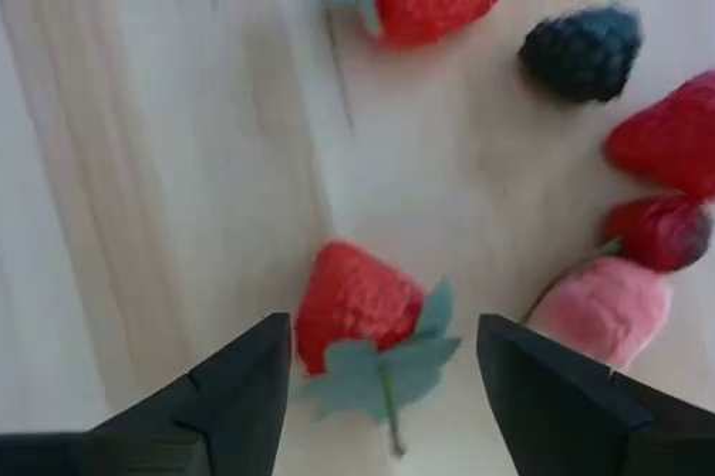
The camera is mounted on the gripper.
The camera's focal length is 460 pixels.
### Which way and how far, horizontally and vertically, to line the fingers up with the dark berry at (583,51)?
A) 1.8 in to the left, 2.5 in down B) 1.8 in to the left, 2.5 in up C) 1.8 in to the right, 2.5 in up D) 1.8 in to the right, 2.5 in down
C)

### How deep is the dark berry at (583,51) relative to the fingertips, in the gripper's pointing direction?
A) 2.3 in B) 1.1 in
B)

